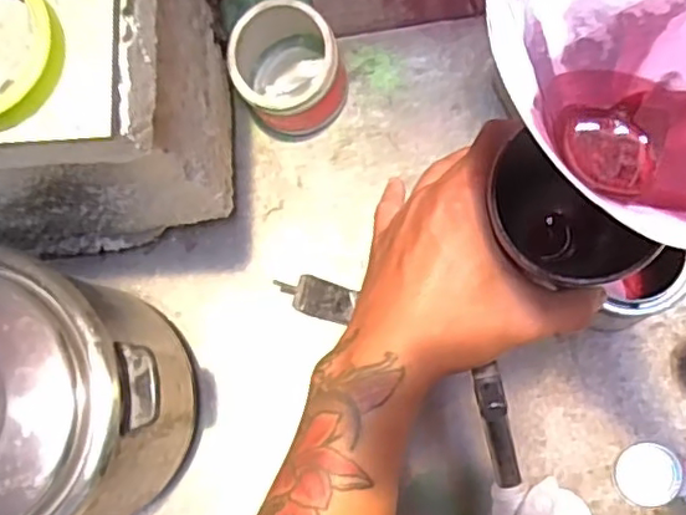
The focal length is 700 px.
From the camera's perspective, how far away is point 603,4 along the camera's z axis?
0.244 metres

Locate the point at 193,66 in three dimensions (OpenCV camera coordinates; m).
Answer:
(-0.126, -0.158, 0.637)

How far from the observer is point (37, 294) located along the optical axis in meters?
0.563

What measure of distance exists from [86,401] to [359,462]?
13.03 inches

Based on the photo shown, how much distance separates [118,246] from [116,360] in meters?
0.229

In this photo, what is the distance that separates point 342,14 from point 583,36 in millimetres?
523

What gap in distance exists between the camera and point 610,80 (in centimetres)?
26.3

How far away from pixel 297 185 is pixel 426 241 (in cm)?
44.9

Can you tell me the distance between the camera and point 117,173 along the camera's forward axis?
0.606 meters

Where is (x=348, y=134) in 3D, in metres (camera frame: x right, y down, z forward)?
(0.008, -0.122, 0.757)

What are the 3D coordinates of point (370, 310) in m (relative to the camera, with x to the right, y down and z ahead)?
(0.013, 0.026, 0.325)

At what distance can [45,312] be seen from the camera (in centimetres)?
55.4

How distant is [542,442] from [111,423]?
1.307ft

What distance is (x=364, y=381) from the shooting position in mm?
300

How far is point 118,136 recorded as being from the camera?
1.467 ft

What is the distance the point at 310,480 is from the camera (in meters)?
0.280

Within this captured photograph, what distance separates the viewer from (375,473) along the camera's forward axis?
0.927 ft

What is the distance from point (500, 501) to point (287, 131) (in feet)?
1.516
